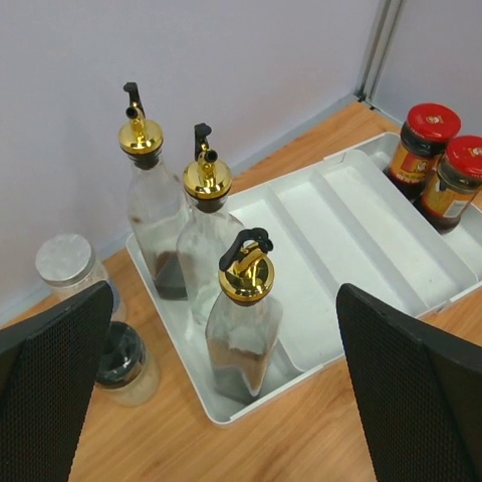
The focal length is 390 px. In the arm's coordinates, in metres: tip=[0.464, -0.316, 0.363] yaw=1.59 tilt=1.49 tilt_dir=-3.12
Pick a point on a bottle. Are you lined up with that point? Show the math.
Bottle: at (158, 210)
Going straight down, the gripper lands at: (240, 446)
Offset right in the picture ≈ -0.070 m
Offset up in the picture ≈ 0.166 m
Picture right, in the arm's axes = (cos(yaw), sin(yaw)) = (cos(1.59), sin(1.59)) = (-0.019, 1.000)
Picture up, in the arm's axes = (-sin(yaw), cos(yaw)) = (-1.000, -0.019)
Move = offset right · picture right + offset up · picture up = -0.070 · (-0.019, 1.000) + 0.166 · (-1.000, -0.019) = (-0.165, -0.073) m
New position = tip + move = (0.464, -0.316) + (-0.165, -0.073) = (0.299, -0.389) m
Length of the move = √((-0.165)² + (-0.073)²) = 0.180 m
Lined up (within 0.02 m)? 0.180 ≥ 0.02, so no
